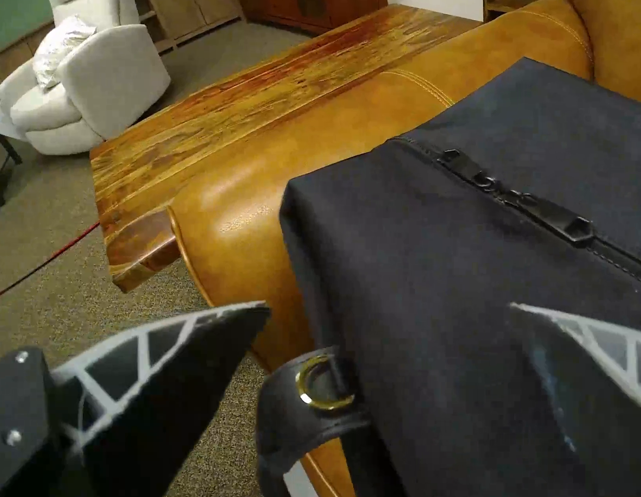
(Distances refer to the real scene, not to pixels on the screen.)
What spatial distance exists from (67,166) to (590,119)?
9.029 feet

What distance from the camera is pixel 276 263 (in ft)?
1.30

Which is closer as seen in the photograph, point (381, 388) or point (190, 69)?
point (381, 388)

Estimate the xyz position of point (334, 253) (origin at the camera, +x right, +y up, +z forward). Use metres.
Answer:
(0.005, -0.002, 0.157)

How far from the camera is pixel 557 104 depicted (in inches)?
7.06

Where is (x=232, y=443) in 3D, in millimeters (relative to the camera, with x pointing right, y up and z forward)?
(-222, -480, 969)

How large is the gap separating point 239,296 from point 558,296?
1.068 feet

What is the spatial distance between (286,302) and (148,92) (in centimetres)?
233.7

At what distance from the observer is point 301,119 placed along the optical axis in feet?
1.56

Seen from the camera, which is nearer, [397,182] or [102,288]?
[397,182]

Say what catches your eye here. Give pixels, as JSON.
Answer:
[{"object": "metal ring", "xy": [321, 383]}]

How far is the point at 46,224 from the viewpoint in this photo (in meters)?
1.93

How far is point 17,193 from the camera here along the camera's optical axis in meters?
2.28

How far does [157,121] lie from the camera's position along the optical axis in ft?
3.59

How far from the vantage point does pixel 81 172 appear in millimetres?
2178

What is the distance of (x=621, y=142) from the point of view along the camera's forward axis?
0.15m

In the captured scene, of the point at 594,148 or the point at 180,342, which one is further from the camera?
the point at 594,148

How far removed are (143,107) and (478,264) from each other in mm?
2549
